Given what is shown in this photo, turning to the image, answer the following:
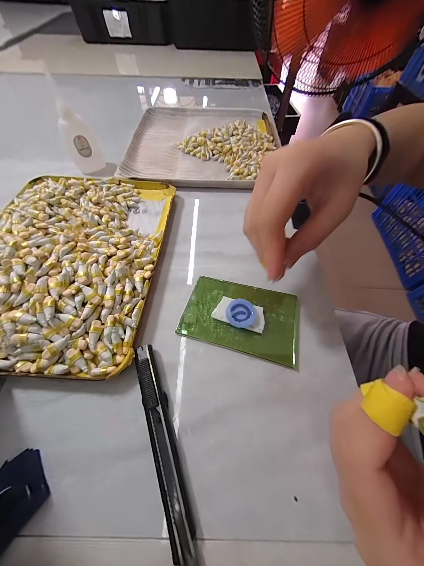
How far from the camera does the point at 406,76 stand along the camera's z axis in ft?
4.04

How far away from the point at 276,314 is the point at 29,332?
8.19 inches

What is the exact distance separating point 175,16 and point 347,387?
946 millimetres

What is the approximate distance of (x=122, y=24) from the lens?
0.59 meters

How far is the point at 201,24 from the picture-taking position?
567mm

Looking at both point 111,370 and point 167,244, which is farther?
point 167,244

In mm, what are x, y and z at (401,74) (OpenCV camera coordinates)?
(1148, -1265, 1216)

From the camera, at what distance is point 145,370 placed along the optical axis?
0.523 feet

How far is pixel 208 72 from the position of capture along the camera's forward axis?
66.1 cm

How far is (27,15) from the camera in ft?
2.98

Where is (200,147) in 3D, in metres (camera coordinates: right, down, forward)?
(-0.018, -0.220, 0.326)

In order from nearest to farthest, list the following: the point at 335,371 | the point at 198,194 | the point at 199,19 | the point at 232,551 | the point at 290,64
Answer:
the point at 232,551
the point at 335,371
the point at 198,194
the point at 290,64
the point at 199,19

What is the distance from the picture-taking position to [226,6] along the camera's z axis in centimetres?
52.6

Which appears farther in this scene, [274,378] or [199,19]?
[199,19]

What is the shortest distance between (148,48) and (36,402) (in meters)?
0.95

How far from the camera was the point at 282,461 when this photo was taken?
0.463 feet

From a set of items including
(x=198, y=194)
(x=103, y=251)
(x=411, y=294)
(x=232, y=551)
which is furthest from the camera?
(x=411, y=294)

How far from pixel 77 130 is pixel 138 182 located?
4.03 inches

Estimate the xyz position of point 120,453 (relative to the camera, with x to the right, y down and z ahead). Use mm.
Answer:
(-64, 118, 140)

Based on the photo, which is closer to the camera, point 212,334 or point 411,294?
point 212,334

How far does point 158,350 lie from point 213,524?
0.11 meters

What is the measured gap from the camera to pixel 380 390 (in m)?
0.09

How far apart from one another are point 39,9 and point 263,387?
1.67 metres
